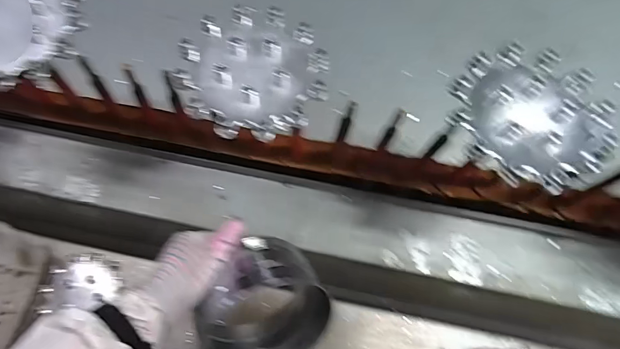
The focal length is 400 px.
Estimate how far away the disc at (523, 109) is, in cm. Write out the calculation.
Opposite edges: (449, 119), (615, 119)
Actual size ≈ 15.9 cm
Apparent size = 615 − 449 = 166 px
Depth = focal length × actual size ÷ apparent size = 400 × 15.9 ÷ 166 = 38.3 cm
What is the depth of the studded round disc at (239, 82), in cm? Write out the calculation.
Opposite edges: (169, 73), (326, 73)
Actual size ≈ 15.7 cm
Apparent size = 326 − 169 = 157 px
Depth = focal length × actual size ÷ apparent size = 400 × 15.7 ÷ 157 = 40.0 cm
